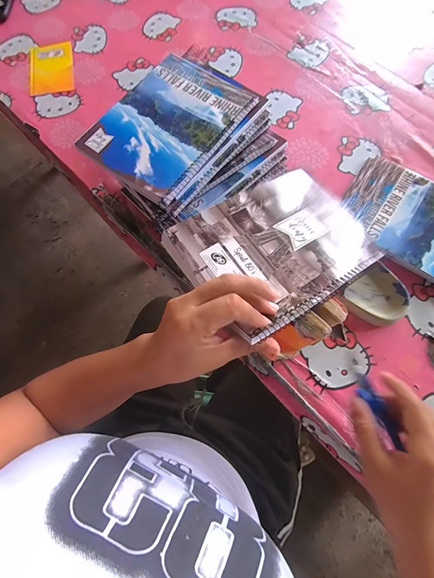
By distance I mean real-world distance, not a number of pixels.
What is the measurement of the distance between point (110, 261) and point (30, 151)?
29.38 inches

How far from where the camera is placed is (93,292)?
1331 millimetres

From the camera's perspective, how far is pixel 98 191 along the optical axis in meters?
0.455

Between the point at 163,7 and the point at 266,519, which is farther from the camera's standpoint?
the point at 163,7

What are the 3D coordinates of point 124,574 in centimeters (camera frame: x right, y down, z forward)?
(-5.1, 15.8, 15.7)

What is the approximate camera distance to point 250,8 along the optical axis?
0.593 m

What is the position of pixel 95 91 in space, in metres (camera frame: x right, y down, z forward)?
(-0.227, -0.369, 0.530)

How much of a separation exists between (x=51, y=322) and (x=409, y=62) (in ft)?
4.957

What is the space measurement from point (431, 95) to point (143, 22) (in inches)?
22.73

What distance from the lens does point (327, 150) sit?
1.559 feet

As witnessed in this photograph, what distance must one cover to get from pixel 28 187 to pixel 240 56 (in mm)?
1518

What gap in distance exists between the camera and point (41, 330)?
134.0 centimetres

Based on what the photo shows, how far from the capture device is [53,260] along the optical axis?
54.40 inches

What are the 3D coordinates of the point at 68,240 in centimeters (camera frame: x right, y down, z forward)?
(-73.6, -23.9, 140.4)

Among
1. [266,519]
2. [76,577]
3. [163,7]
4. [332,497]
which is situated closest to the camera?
[76,577]

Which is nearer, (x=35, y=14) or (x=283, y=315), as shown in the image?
(x=283, y=315)

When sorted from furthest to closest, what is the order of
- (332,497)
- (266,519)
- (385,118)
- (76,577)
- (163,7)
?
(332,497), (163,7), (385,118), (266,519), (76,577)

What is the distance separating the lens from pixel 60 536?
16.2cm

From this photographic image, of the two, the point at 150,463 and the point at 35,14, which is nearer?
the point at 150,463

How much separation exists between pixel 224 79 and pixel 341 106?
236mm

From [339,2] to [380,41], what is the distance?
13.6 centimetres

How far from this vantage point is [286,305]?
263 millimetres

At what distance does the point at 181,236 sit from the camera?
289 mm
